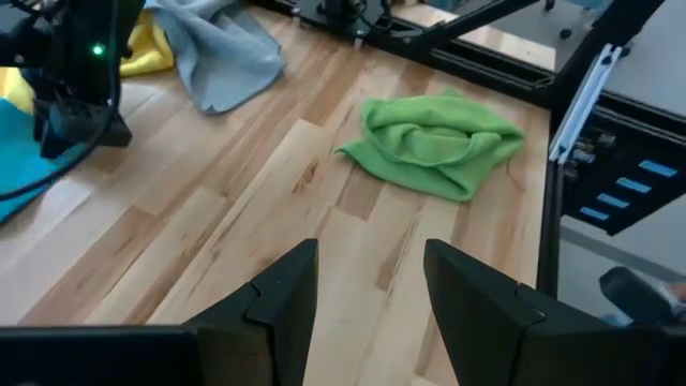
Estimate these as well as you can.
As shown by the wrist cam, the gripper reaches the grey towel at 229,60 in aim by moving up.
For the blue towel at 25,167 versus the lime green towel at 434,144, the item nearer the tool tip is the lime green towel.
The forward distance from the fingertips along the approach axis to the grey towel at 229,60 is four hundred three millimetres.
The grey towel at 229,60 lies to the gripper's left.
